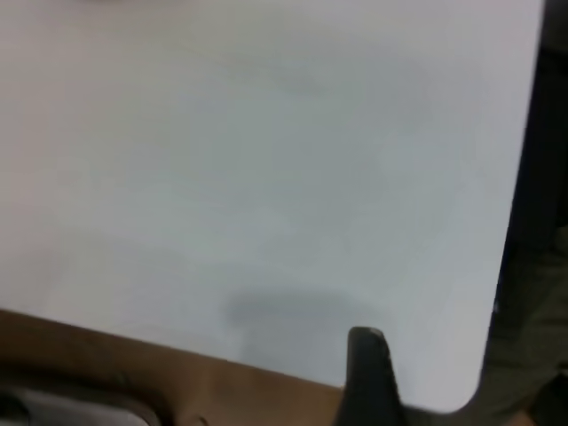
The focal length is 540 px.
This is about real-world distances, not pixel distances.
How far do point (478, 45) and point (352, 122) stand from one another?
142 mm

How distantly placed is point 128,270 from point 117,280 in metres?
0.011

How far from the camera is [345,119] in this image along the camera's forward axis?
1.547 ft

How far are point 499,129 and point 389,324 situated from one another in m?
0.203

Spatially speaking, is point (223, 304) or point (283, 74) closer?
point (223, 304)

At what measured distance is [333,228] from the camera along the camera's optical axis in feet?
1.501

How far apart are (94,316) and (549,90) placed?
0.637 m

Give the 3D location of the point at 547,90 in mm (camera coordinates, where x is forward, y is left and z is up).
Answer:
(724, -356, 170)

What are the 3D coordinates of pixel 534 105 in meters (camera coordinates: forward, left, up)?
(0.716, -0.336, 0.148)

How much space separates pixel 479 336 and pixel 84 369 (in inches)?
26.01

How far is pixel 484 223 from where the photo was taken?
0.477 meters

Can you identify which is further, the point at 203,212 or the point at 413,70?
the point at 413,70

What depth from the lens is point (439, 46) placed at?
0.493 m

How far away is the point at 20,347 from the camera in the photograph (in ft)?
2.896

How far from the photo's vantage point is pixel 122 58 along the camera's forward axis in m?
0.452

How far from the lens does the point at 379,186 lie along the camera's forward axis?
468 millimetres

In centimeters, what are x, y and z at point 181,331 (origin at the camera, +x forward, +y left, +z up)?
(43.0, 7.8, -9.1)

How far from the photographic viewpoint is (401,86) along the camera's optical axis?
48.3 cm

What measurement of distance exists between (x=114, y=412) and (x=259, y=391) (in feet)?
0.764

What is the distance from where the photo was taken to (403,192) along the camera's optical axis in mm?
470

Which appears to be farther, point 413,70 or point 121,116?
point 413,70
